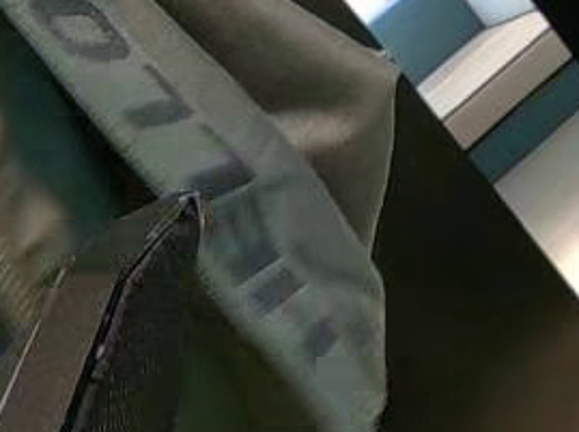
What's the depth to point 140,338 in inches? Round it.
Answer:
4 inches
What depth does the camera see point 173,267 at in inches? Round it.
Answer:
4 inches
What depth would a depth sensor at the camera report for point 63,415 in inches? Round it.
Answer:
3 inches
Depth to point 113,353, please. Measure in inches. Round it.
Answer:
3 inches
